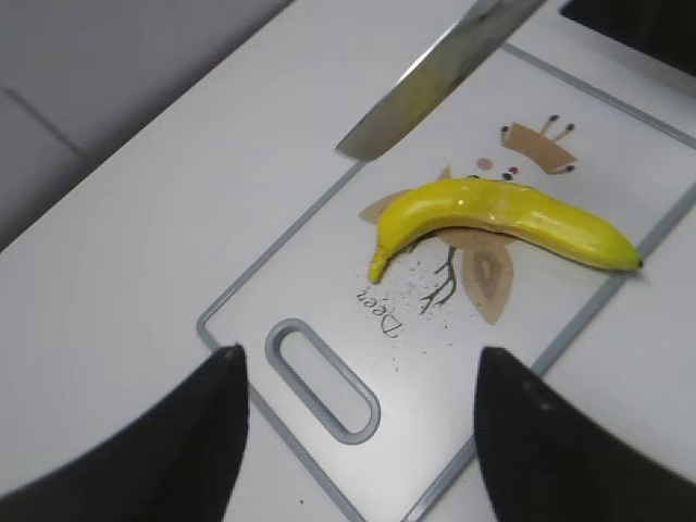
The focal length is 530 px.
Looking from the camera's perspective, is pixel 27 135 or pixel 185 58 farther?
pixel 185 58

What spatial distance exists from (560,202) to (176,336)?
32.0 centimetres

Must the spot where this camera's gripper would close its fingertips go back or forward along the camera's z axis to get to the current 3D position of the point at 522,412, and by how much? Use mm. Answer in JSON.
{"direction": "back", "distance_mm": 29}

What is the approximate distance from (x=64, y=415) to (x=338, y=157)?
31.8cm

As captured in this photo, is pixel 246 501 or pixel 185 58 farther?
pixel 185 58

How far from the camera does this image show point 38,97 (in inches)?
19.52

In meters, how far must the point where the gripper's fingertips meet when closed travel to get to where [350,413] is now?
0.276

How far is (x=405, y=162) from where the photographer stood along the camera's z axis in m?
0.452

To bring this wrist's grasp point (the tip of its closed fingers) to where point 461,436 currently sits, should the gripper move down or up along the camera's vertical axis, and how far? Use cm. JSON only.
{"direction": "down", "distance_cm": 9.4}

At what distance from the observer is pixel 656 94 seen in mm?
418

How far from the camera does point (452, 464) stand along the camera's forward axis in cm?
34.9

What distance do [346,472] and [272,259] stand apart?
17.8 cm

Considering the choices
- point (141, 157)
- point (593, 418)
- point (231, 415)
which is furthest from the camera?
point (141, 157)

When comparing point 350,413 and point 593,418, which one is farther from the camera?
point 350,413

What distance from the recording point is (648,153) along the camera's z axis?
1.317 feet

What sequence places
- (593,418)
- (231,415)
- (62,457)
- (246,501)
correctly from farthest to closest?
(62,457) > (246,501) > (593,418) > (231,415)

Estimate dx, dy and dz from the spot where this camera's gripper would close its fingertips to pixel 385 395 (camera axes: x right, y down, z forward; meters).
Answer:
(0.022, 0.074, 0.259)

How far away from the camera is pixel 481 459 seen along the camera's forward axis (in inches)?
4.48

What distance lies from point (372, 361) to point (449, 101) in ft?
0.767

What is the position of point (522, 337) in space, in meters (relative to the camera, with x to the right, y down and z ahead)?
(0.118, 0.064, 0.369)

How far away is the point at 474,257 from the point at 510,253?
2.6 cm

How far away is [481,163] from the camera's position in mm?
433

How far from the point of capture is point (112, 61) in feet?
1.719

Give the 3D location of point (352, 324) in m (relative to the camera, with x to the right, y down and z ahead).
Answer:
(0.001, 0.061, 0.406)

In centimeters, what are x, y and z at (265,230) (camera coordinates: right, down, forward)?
(-7.4, -1.3, 46.6)

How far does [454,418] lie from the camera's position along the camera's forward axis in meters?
0.361

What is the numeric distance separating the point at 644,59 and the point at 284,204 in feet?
1.043
